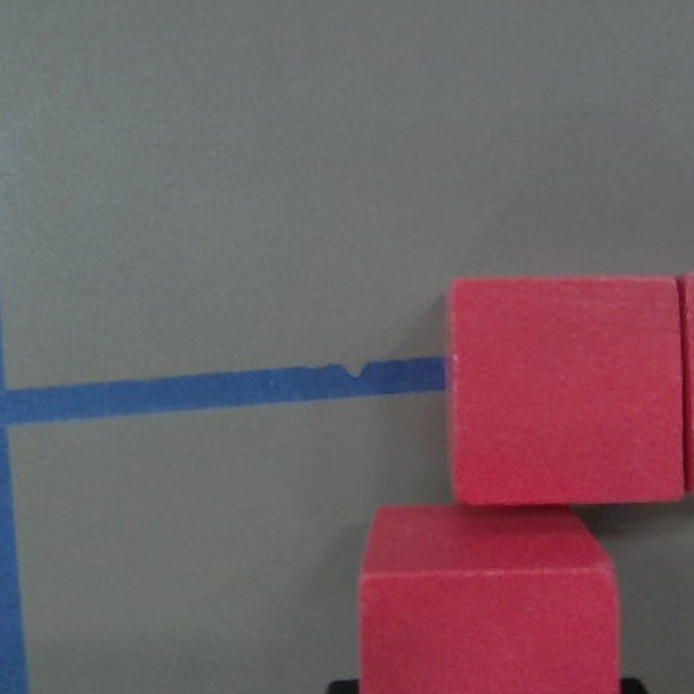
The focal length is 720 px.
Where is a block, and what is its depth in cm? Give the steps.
Pixel: (484, 599)
Edges: (360, 599), (616, 599)
Apparent span = 616 − 360 = 256 px
Actual span ≈ 4.8 cm
Distance from the camera = focal length × actual span / apparent span = 720 × 4.8 / 256 = 13.5 cm
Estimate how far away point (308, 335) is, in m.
0.208
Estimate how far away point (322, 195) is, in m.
0.208
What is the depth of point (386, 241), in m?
0.209
